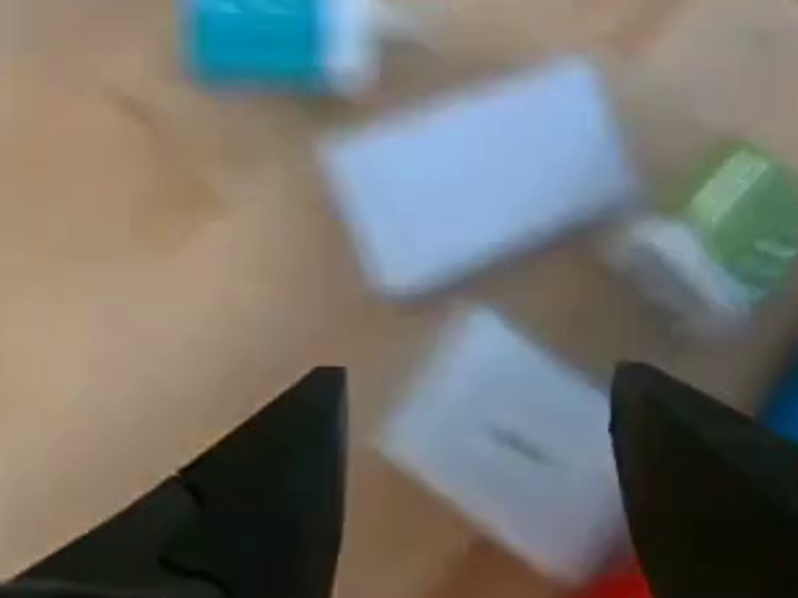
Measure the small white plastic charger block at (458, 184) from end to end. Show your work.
Physical size ≈ 6.4 cm
Endpoints: (346, 227), (614, 127)
Apparent size = √((614 - 346)² + (227 - 127)²) = 286 px
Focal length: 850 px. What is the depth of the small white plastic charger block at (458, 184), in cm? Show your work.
Distance = focal length × physical size / apparent size = 850 × 6.4 / 286 = 19.0 cm
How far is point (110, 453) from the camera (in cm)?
17.4
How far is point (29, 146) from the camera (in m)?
0.18
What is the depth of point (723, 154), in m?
0.18
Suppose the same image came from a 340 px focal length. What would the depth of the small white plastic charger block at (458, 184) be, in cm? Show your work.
Distance = focal length × physical size / apparent size = 340 × 6.4 / 286 = 7.6 cm
